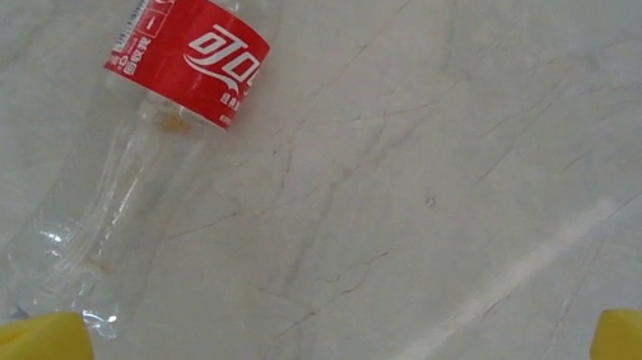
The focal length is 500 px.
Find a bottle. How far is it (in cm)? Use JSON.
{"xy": [184, 64], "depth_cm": 20.8}
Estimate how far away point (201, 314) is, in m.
0.262
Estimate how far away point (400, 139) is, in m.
0.278
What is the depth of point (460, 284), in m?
0.277
